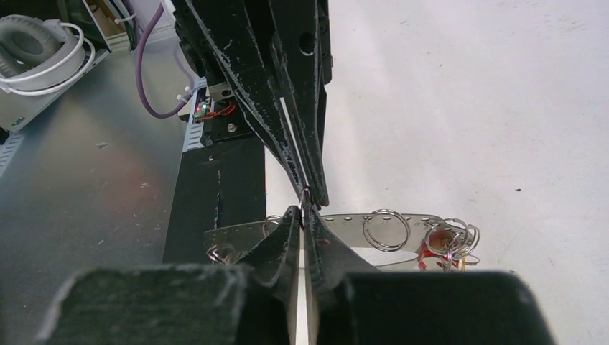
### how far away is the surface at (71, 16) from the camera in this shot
I'd estimate 64.1 cm.

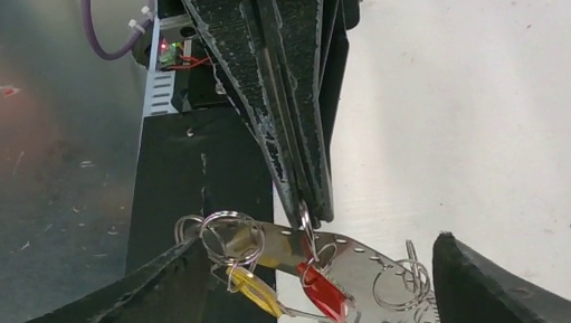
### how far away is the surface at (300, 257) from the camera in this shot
I'd estimate 17.2 cm.

